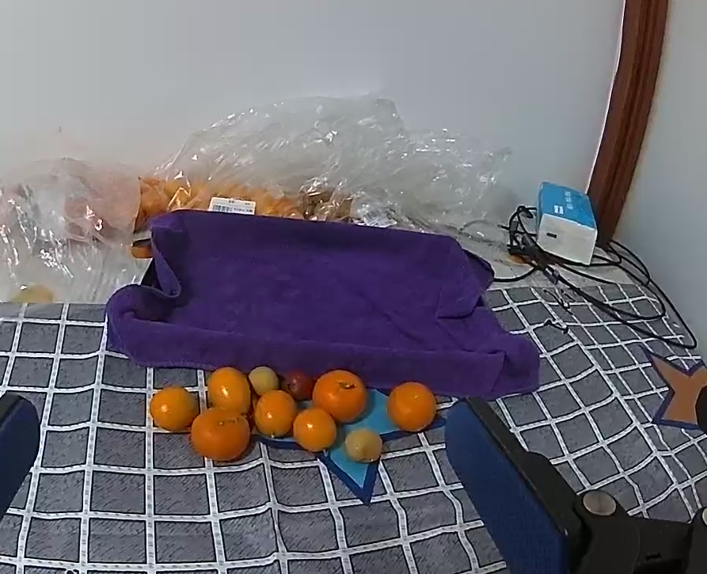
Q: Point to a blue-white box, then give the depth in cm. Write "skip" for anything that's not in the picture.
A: x=565, y=222, 64 centimeters
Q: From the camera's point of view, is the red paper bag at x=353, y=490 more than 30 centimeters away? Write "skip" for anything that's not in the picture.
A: skip
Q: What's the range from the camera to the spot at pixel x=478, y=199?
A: In camera coordinates, the spot at pixel x=478, y=199 has a depth of 67 centimeters.
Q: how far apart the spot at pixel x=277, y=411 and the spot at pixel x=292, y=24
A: As the crow flies, the spot at pixel x=277, y=411 to the spot at pixel x=292, y=24 is 48 centimeters.
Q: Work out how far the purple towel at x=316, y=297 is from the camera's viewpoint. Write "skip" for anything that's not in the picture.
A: From the lens, the purple towel at x=316, y=297 is about 49 centimeters away.
